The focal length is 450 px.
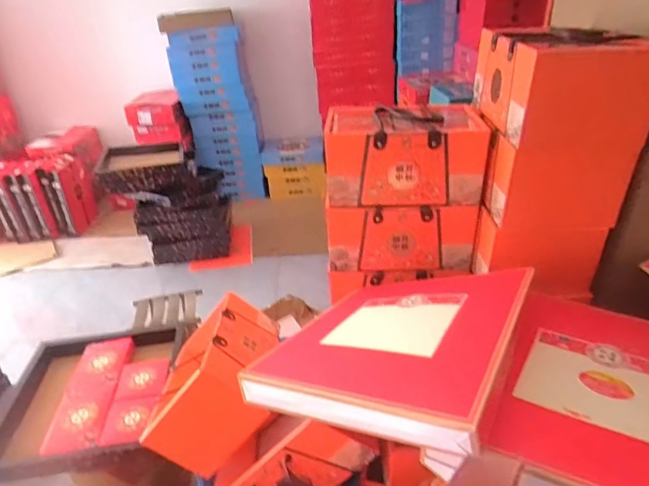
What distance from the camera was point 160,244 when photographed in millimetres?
2520

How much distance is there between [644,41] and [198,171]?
2212mm

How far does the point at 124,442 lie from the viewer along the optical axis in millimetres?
1045

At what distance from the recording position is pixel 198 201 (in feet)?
8.341

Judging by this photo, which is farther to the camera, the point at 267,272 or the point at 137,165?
the point at 267,272

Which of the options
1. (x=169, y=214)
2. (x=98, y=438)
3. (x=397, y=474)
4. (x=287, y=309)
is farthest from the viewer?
(x=169, y=214)

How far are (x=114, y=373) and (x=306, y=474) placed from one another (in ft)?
2.060

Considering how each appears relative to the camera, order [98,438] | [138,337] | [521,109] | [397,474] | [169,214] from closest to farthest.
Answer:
[521,109]
[397,474]
[98,438]
[138,337]
[169,214]

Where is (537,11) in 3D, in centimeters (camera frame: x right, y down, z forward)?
(101.6, -110.4, 213.4)

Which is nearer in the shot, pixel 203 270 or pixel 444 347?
pixel 444 347

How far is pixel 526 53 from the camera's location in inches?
31.99

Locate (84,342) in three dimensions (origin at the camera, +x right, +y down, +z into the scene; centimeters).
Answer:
(-74.3, 30.8, 138.0)

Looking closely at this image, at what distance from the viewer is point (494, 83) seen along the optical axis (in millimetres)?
961

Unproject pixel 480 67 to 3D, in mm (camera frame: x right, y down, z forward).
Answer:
(378, -424, 1078)

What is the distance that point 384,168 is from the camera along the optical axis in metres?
1.020

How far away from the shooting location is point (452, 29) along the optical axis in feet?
8.372

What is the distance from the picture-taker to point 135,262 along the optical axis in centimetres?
257.3

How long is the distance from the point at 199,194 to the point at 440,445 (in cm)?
218.2

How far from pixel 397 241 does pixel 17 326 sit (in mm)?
2115

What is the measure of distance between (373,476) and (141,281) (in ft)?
6.288

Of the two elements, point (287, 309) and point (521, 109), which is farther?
point (287, 309)

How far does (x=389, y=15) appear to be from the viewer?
2.593m

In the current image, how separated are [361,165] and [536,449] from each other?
64.4 cm
